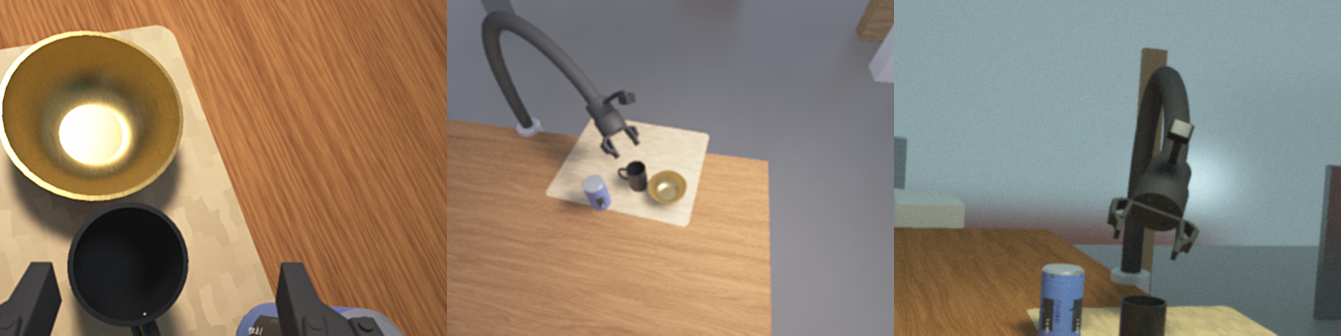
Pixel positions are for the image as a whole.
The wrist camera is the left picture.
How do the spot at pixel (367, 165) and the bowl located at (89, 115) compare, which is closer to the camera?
the bowl located at (89, 115)

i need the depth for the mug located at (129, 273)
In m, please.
0.311 m

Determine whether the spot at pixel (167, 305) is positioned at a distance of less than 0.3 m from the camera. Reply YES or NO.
YES

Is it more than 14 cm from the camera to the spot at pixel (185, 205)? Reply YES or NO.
YES

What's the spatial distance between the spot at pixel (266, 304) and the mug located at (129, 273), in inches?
4.3 in

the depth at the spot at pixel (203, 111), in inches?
14.8 in

